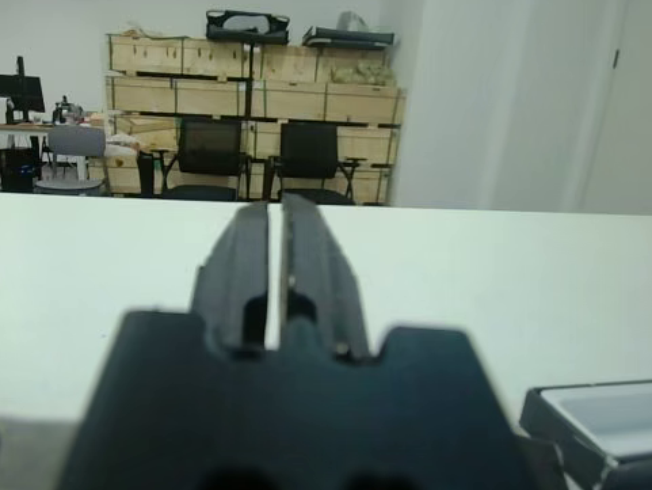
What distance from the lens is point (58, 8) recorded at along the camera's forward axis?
3.555 metres

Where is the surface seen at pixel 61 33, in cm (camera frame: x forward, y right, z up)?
(359.5, -257.2, 207.7)

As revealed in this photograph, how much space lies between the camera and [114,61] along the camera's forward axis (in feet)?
9.359

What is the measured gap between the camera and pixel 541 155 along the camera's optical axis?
2.823 metres

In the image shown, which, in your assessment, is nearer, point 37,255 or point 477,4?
point 37,255

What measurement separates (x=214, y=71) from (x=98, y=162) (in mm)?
1126

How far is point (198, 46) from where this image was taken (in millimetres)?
2887

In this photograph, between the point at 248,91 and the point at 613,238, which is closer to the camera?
the point at 613,238

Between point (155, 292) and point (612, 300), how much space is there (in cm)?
42.3

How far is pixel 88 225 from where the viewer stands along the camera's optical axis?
518mm

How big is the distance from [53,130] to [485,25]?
300.6 cm

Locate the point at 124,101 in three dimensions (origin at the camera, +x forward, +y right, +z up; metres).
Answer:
(2.920, -1.557, 1.116)

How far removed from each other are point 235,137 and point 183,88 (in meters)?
0.618

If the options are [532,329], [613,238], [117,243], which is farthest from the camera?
[613,238]

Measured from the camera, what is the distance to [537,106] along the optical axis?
276.8cm

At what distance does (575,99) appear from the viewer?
274.7 cm

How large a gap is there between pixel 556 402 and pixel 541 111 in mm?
3004

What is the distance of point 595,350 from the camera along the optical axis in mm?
311

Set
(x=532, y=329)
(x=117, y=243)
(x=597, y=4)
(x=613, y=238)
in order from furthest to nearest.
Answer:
(x=597, y=4), (x=613, y=238), (x=117, y=243), (x=532, y=329)

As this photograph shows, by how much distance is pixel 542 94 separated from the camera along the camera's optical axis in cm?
275.1

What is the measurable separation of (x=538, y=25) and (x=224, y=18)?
206.2 cm

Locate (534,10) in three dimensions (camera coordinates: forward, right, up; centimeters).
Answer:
(265.8, 129.0, 146.3)
